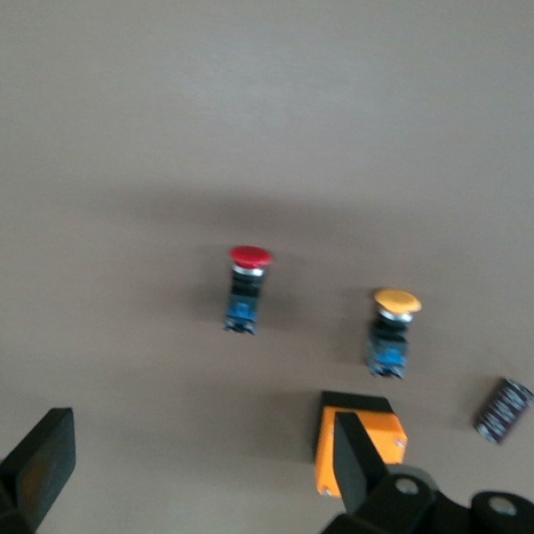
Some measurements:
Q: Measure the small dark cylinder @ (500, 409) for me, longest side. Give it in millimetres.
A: 65
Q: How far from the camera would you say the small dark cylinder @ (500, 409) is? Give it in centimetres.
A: 44.0
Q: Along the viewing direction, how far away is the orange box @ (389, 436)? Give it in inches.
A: 16.1
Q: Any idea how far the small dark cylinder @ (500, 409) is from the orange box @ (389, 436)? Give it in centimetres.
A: 12.7
